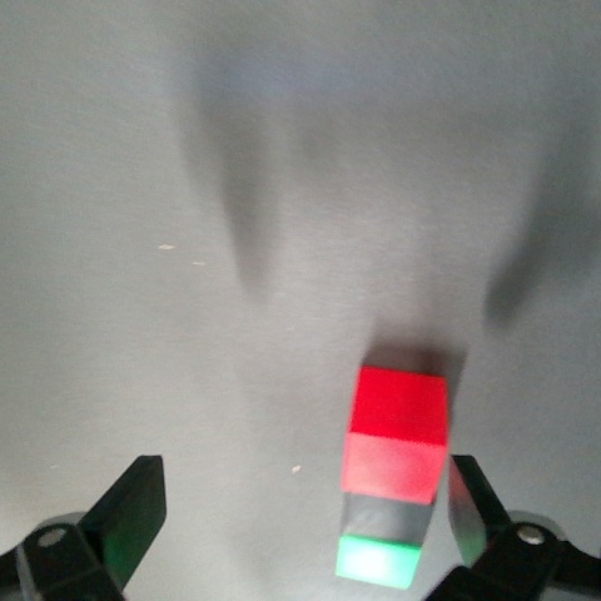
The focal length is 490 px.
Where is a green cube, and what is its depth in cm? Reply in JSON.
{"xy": [371, 560], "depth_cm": 22.3}
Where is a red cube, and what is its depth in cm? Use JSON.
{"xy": [396, 443], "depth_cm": 17.2}
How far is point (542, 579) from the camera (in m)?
0.091
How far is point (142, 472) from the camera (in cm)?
13.8
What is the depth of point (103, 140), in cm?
15.9
